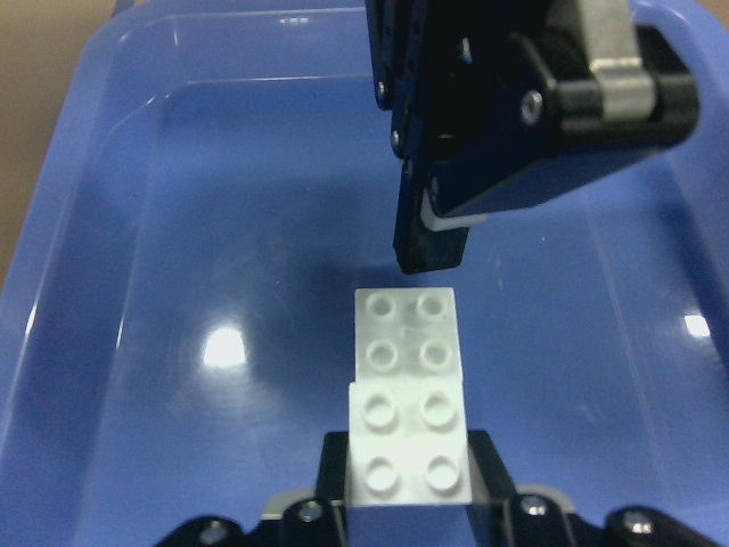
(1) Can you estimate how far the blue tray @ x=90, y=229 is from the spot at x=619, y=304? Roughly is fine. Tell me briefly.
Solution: ~0.19 metres
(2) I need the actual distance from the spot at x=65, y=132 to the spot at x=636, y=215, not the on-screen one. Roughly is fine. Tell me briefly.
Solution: Around 0.22 metres.
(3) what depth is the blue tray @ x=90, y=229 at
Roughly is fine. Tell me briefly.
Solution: Estimated at 0.18 metres.
